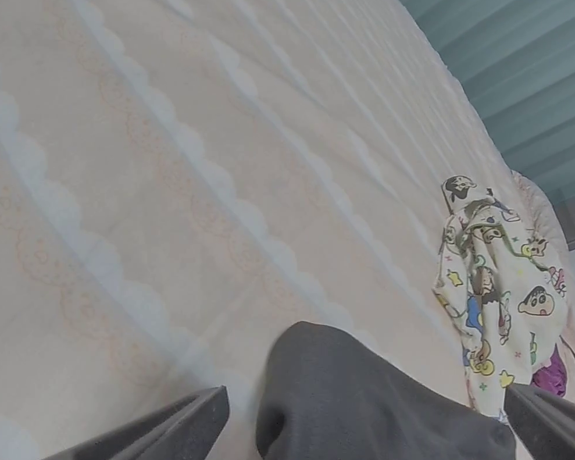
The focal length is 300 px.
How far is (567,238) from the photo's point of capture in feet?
3.374

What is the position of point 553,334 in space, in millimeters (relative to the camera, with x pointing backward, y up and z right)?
(-263, -130, 319)

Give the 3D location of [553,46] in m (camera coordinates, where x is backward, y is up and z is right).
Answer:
(-0.875, 0.858, 1.115)

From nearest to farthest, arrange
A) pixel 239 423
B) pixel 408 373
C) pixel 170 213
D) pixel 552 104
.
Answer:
pixel 239 423, pixel 170 213, pixel 408 373, pixel 552 104

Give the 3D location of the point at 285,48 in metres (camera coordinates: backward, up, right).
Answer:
(-0.270, 0.174, -0.009)

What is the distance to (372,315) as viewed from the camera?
0.206 meters

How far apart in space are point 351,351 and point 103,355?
0.121 metres

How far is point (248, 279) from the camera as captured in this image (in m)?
0.163

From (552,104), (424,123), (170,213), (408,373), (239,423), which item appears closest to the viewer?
(239,423)

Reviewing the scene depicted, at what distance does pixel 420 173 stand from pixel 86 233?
0.356 meters

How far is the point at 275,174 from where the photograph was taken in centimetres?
20.2

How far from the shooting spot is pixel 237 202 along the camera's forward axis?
0.177 meters

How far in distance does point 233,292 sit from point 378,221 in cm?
15.0

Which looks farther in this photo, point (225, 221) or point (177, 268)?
point (225, 221)

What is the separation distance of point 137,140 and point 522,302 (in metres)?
0.387

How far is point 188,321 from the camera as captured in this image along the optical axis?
0.136 meters

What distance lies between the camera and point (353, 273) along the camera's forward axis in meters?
0.211

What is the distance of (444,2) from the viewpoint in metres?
1.059

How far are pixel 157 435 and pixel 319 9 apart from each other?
1.554 feet

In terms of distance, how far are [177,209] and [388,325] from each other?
165 mm

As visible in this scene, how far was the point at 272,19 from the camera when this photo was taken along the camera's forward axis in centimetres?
28.0

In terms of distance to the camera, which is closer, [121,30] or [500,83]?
[121,30]

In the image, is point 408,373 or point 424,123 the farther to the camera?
point 424,123
